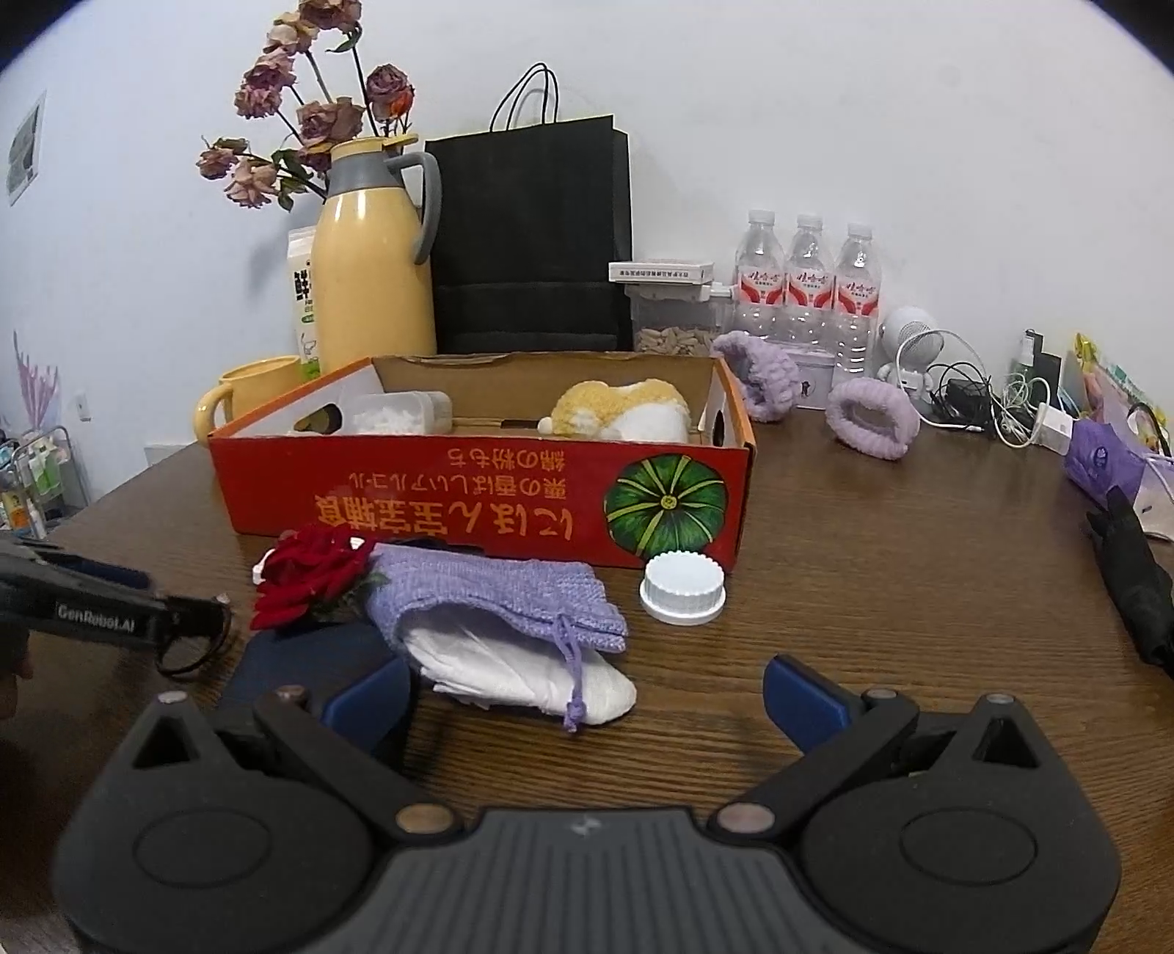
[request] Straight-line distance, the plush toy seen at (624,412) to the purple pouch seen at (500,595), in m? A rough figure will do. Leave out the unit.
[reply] 0.22
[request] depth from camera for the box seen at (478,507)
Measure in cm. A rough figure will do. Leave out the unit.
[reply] 27
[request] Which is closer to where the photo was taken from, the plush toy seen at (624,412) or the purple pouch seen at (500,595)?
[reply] purple pouch
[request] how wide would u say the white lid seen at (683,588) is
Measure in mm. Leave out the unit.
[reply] 39
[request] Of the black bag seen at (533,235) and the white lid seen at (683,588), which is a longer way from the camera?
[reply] black bag
